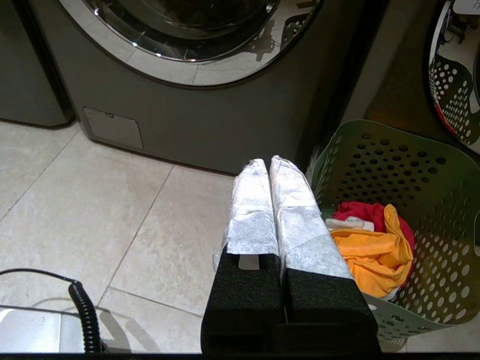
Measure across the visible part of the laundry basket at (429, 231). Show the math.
True span ~ 39.0 cm
Endpoints: (379, 123), (469, 319)
Span in the image = sqrt((469 - 379)**2 + (319 - 123)**2) = 216 px
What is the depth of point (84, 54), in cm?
75.8
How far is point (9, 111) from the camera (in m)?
1.01
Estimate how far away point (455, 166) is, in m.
0.66
